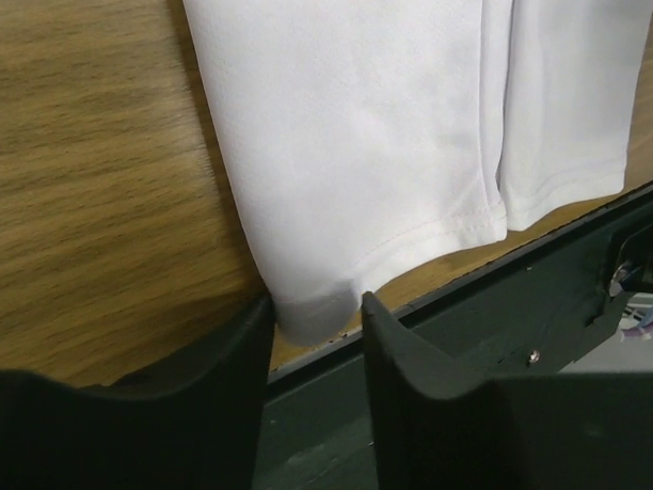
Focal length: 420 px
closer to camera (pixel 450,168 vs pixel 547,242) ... pixel 450,168
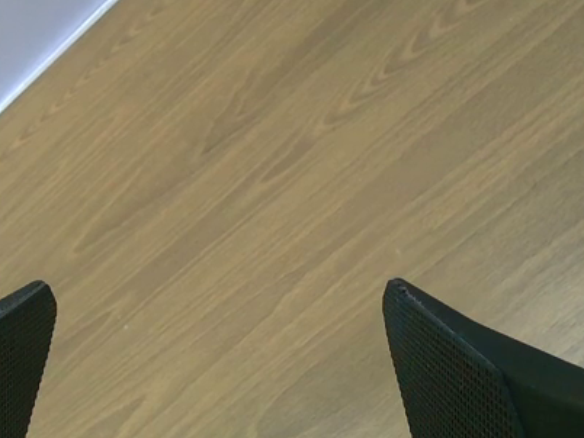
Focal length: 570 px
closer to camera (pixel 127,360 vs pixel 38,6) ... pixel 127,360
